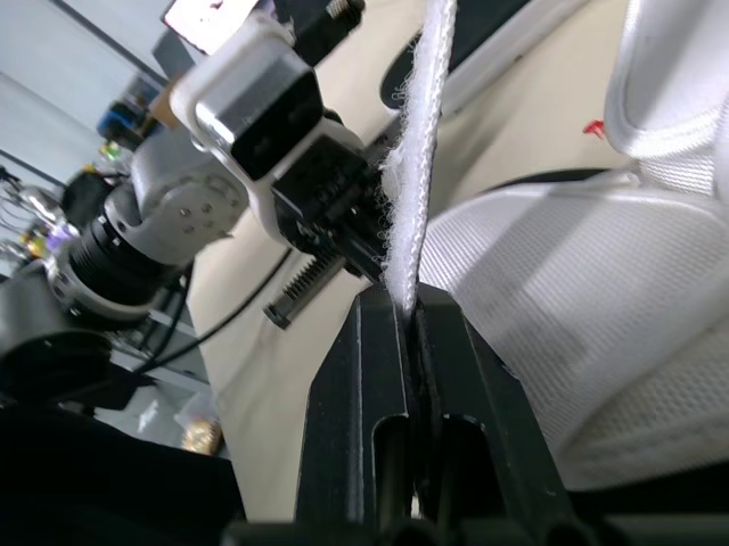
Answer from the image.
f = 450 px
From the viewpoint of this photo, the surface at (x=209, y=195) is 22.5 centimeters away.
The surface at (x=338, y=166) is at a depth of 17.7 centimeters.
The depth of the surface at (x=477, y=295) is 13.0 centimeters.
The surface at (x=504, y=388) lies at roughly 6.5 centimeters from the camera.
For the surface at (x=598, y=360) versus the surface at (x=466, y=88), closer to the camera is the surface at (x=598, y=360).
